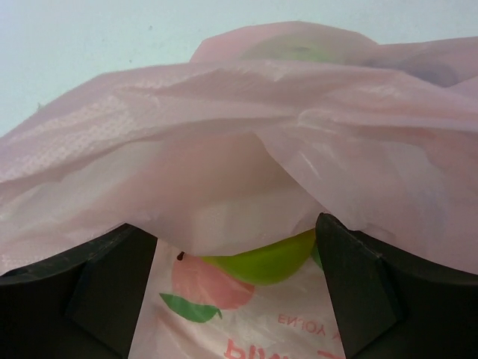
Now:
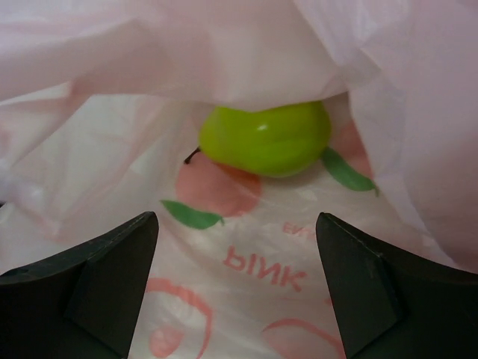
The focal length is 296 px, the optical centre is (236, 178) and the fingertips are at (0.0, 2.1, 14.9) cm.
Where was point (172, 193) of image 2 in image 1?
[168, 286]
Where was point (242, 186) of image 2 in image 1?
[235, 281]
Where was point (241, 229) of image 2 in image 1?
[238, 321]
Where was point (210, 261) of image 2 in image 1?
[211, 354]
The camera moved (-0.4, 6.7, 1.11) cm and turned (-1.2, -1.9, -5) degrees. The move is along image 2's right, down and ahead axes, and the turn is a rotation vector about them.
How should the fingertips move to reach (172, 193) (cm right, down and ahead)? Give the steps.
Match in image 1: (168, 286)
Lens distortion: small
Corrected for the turn = (168, 286) rotated by (1.2, 1.9, 5) degrees = (170, 272)
Parallax in y = 272 - 193 = 79 px
Pixels from centre = 272 - 178 = 94 px
Depth = (focal length * move down - pixels from centre * move ahead) / parallax = (296 * 6.7 - 94 * 1.11) / 79 = (1983.2 - 104.34) / 79 = 1878.86 / 79 = 23.8 cm
Right of the camera = (x - centre x) * depth / focal length = (172 - 236) * 23.8 / 296 = -5.1 cm
Down from the camera = (y - centre y) * depth / focal length = (193 - 178) * 23.8 / 296 = 1.2 cm
From the fingertips = (right, down, depth) - fingertips = (-5.1, 1.2, 23.8) - (0.0, 2.1, 14.9) = (-5.1, -0.9, 8.9) cm
Between the fingers? no
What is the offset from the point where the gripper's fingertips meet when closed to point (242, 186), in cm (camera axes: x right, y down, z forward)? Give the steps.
Match in image 1: (235, 281)
Lens distortion: small
Corrected for the turn = (235, 281) rotated by (1.2, 1.9, 5) degrees = (236, 274)
Parallax in y = 274 - 186 = 88 px
Pixels from centre = 274 - 178 = 96 px
Depth = (focal length * move down - pixels from centre * move ahead) / parallax = (296 * 6.7 - 96 * 1.11) / 88 = (1983.2 - 106.56) / 88 = 1876.64 / 88 = 21.3 cm
Right of the camera = (x - centre x) * depth / focal length = (242 - 236) * 21.3 / 296 = 0.4 cm
Down from the camera = (y - centre y) * depth / focal length = (186 - 178) * 21.3 / 296 = 0.6 cm
From the fingertips = (right, down, depth) - fingertips = (0.4, 0.6, 21.3) - (0.0, 2.1, 14.9) = (0.4, -1.5, 6.4) cm
Between the fingers? no
